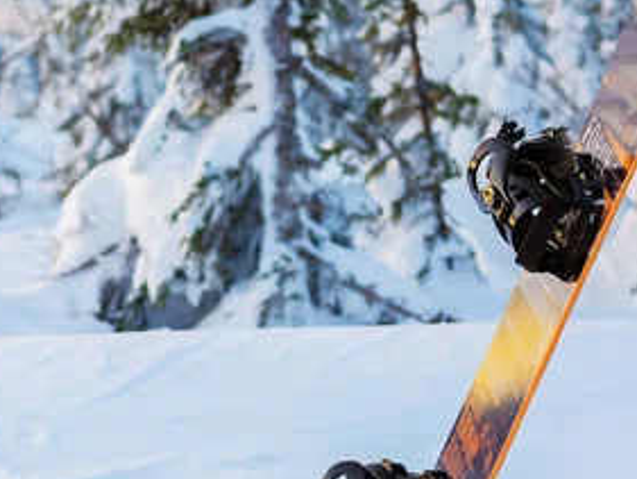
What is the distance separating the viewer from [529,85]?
25563mm

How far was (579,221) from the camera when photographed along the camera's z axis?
2814mm

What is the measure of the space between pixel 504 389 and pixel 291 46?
26.0 feet

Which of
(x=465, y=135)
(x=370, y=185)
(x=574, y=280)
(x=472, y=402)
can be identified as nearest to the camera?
(x=574, y=280)

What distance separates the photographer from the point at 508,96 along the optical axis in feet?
80.8

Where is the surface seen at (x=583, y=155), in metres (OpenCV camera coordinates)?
(0.72, -0.23, 2.97)

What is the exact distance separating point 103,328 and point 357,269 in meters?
3.08

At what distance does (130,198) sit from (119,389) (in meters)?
5.90

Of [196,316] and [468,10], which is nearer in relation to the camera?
[196,316]

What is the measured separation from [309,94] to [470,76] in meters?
13.7

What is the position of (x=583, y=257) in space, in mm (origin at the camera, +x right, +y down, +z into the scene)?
(690, 48, 2822)

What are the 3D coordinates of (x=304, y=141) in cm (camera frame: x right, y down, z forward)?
(-14, -99, 1080)

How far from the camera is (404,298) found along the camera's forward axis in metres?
11.1

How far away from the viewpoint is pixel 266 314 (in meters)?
10.6

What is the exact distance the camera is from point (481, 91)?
980 inches

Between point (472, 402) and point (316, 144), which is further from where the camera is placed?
point (316, 144)

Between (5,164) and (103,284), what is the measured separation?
32691 mm

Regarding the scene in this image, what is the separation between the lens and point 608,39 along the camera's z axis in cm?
4140

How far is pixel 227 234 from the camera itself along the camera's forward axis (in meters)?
11.0

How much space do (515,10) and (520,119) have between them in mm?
2891

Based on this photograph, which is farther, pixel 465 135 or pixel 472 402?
pixel 465 135

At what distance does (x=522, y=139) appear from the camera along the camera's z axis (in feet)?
10.2

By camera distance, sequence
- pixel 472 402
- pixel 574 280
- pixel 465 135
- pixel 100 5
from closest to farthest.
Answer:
pixel 574 280 < pixel 472 402 < pixel 100 5 < pixel 465 135
